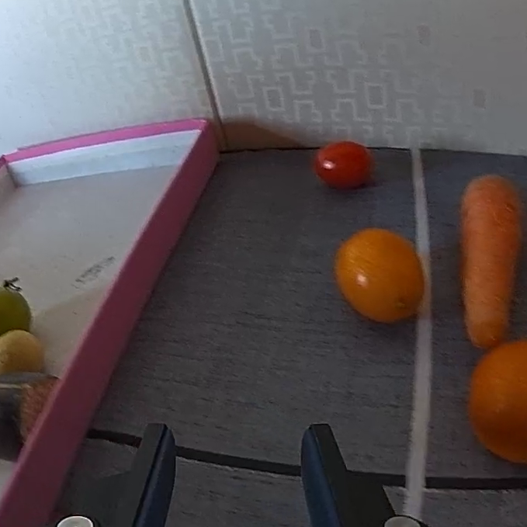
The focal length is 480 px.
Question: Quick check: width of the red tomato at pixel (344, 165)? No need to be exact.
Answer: 3 centimetres.

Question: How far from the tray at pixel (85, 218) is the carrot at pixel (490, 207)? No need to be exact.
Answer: 23 centimetres.

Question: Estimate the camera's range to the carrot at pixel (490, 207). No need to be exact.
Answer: 18 centimetres.

